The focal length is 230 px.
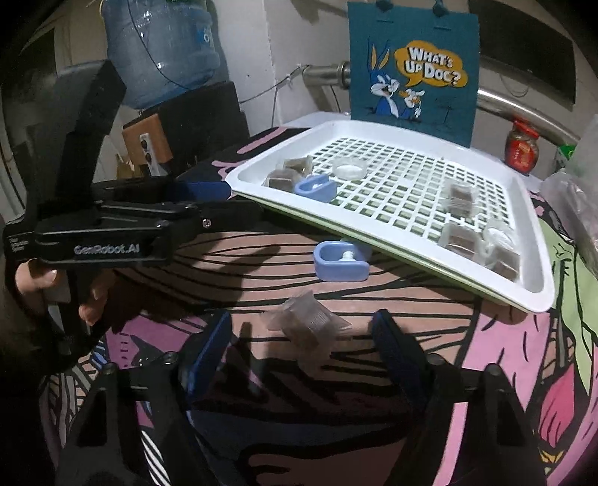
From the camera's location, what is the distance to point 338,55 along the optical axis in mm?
551

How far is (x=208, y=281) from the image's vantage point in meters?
0.175

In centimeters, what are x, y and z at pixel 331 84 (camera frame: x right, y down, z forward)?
(8.0, -43.0, 47.6)

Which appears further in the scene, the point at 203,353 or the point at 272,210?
the point at 272,210

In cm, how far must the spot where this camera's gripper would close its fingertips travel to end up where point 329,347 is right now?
2.7

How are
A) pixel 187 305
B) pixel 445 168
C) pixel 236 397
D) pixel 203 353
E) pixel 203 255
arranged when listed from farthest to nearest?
pixel 445 168, pixel 203 255, pixel 187 305, pixel 236 397, pixel 203 353

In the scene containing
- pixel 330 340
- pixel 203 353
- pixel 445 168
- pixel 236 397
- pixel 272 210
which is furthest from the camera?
pixel 445 168

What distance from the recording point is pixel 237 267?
0.599ft

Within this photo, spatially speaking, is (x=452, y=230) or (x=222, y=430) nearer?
(x=222, y=430)

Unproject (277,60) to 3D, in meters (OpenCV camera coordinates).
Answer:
(-0.053, -0.444, 0.399)

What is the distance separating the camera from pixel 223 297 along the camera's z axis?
0.163 m

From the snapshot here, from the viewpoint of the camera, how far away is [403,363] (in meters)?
0.075

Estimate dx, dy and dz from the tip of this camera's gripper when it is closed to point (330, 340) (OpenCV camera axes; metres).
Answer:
(0.017, 0.018, 0.003)

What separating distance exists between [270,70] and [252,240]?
18.16 inches

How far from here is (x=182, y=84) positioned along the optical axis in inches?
13.49

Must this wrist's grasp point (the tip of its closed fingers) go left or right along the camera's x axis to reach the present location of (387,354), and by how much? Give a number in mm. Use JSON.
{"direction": "right", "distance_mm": 38}

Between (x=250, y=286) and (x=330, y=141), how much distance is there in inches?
10.62

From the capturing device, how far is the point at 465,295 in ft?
0.454

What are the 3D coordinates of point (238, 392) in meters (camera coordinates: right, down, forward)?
(-0.036, 0.083, 0.112)

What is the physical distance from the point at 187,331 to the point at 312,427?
0.347 ft

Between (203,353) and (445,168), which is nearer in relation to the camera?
(203,353)

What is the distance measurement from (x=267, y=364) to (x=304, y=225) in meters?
0.127

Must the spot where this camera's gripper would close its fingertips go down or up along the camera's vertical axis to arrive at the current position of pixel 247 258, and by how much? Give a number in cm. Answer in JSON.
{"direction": "up", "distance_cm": 3.0}

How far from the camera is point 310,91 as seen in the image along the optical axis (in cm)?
53.4

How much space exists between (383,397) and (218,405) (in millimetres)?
95

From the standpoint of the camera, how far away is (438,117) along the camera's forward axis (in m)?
0.322

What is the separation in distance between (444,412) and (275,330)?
0.372 ft
